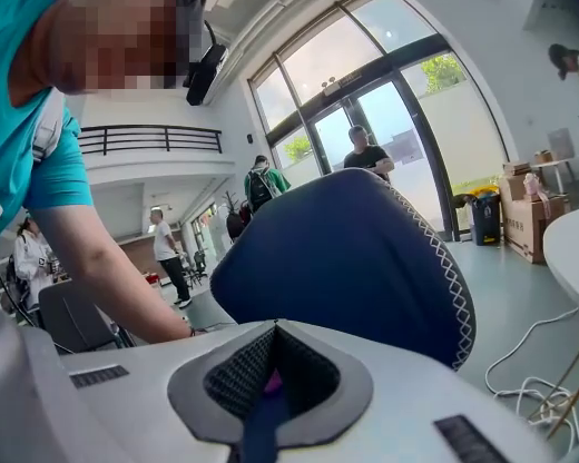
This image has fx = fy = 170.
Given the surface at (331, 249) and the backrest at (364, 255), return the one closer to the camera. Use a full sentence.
Comparing the surface at (331, 249) with the backrest at (364, 255), the nearer to the camera is the backrest at (364, 255).
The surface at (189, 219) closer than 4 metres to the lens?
No
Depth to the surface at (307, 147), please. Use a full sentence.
In this image, the depth of the surface at (307, 147) is roughly 2.75 metres.
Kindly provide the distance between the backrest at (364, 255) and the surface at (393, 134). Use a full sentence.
From the backrest at (364, 255) to the surface at (393, 134) it is 2.56 metres.
